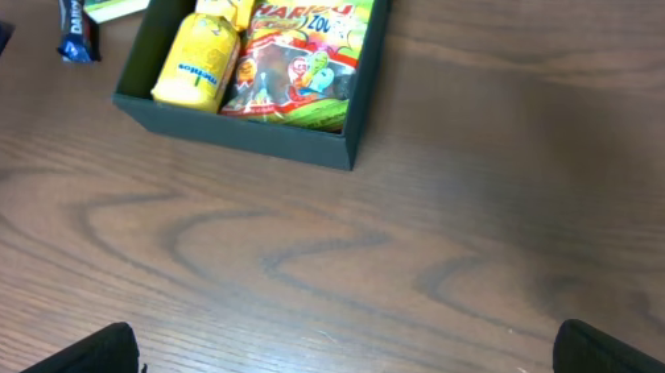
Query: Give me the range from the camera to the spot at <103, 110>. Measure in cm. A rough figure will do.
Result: 44 centimetres
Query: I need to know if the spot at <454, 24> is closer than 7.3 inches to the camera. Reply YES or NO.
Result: NO
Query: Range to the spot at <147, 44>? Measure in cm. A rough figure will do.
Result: 38 centimetres
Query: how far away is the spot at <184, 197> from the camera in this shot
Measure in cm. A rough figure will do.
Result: 40 centimetres
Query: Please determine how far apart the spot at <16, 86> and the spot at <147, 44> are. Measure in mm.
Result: 188 millimetres
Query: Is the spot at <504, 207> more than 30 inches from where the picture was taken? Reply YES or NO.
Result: NO
